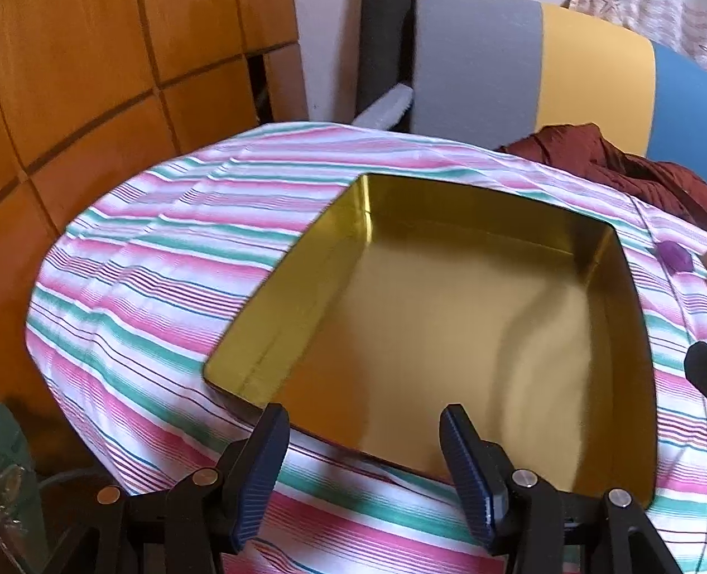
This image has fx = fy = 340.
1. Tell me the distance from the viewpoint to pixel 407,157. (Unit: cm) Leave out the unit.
47.4
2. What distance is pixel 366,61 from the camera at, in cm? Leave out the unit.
98.3
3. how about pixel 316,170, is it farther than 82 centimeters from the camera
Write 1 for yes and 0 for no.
0
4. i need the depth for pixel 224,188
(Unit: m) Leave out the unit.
0.478
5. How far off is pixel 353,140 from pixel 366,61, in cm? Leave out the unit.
68.8
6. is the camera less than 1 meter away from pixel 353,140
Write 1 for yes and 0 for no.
1
